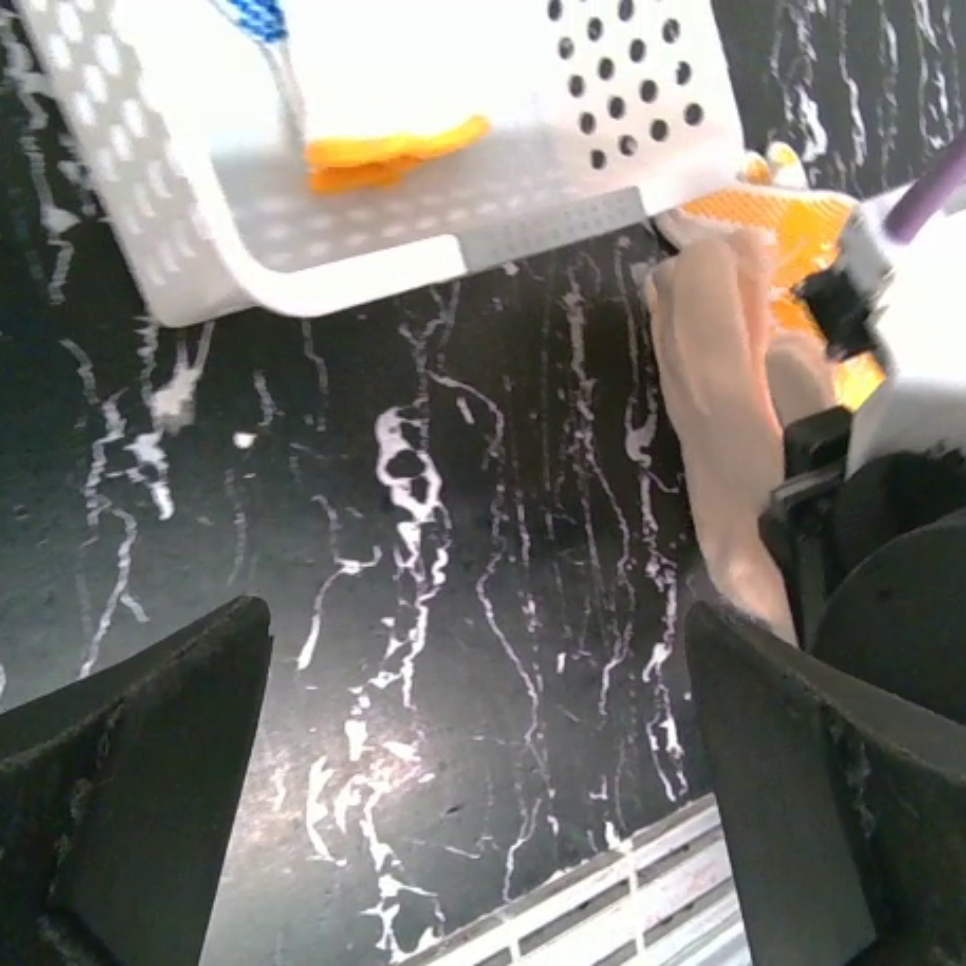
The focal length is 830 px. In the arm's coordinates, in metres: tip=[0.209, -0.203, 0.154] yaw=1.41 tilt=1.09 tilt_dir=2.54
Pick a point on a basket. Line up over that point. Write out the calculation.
Basket: pixel (616, 127)
Spot straight below the gripper: (192, 593)
Offset right in the picture ≈ 0.147 m
Offset up in the picture ≈ 0.182 m
Picture right, in the arm's axes = (cos(yaw), sin(yaw)) = (cos(1.41), sin(1.41)) = (0.160, 0.987)
Picture up, in the arm's axes = (-sin(yaw), cos(yaw)) = (-0.987, 0.160)
Move = offset right × picture right + offset up × picture up = 0.147 × (0.160, 0.987) + 0.182 × (-0.987, 0.160) = (-0.156, 0.174) m
Target = tip + move = (0.209, -0.203) + (-0.156, 0.174) = (0.053, -0.029) m
Length of the move = √((-0.156)² + 0.174²) = 0.234 m
Already lined up (within 0.02 m)? 0.234 ≥ 0.02, so no
